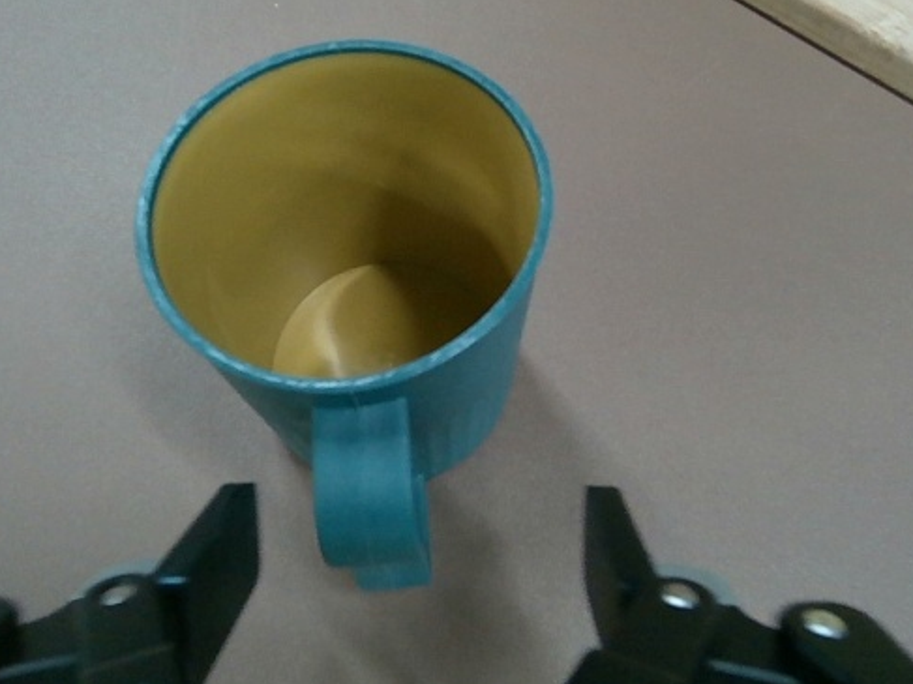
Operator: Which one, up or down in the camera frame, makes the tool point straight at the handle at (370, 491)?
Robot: up
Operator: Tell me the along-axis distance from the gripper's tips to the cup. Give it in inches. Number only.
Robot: 2.5
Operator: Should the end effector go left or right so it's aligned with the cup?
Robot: left
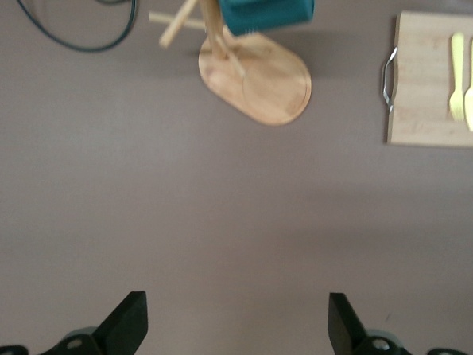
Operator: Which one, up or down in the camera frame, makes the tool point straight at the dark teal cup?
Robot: up
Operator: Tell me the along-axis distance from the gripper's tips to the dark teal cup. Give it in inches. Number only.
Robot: 8.9
